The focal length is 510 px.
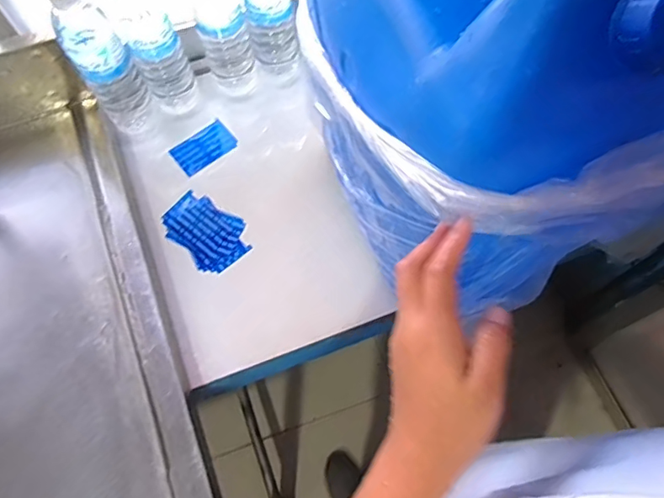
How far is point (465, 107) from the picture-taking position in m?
0.268

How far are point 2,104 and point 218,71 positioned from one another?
10.25 inches

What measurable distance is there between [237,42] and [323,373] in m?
0.970

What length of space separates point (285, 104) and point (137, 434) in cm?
48.1

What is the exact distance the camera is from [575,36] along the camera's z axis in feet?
0.781

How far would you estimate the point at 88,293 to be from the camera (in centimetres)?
58.2

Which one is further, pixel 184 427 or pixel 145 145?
pixel 145 145

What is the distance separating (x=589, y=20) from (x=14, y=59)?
23.97 inches

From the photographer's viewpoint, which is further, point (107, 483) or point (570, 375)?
point (570, 375)

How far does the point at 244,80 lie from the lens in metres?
0.716

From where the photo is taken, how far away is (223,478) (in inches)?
42.60

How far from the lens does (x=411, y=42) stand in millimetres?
310

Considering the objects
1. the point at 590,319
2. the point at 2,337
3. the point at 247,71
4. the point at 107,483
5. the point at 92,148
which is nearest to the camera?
the point at 107,483

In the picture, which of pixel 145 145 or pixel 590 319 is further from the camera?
pixel 590 319

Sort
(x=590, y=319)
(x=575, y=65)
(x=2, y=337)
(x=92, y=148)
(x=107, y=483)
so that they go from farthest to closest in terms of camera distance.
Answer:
(x=590, y=319), (x=92, y=148), (x=2, y=337), (x=107, y=483), (x=575, y=65)

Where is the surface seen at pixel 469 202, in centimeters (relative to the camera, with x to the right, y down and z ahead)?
(8.2, -2.8, 30.6)

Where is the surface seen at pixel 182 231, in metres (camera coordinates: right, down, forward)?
(-0.184, -0.021, 0.640)

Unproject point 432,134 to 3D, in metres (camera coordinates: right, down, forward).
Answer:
(0.060, -0.068, 0.306)

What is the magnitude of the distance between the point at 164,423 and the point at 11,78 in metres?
0.435

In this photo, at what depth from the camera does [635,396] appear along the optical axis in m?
1.299

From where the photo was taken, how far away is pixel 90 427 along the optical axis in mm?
521

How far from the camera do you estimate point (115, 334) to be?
555 millimetres

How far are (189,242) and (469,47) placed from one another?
45.6 centimetres
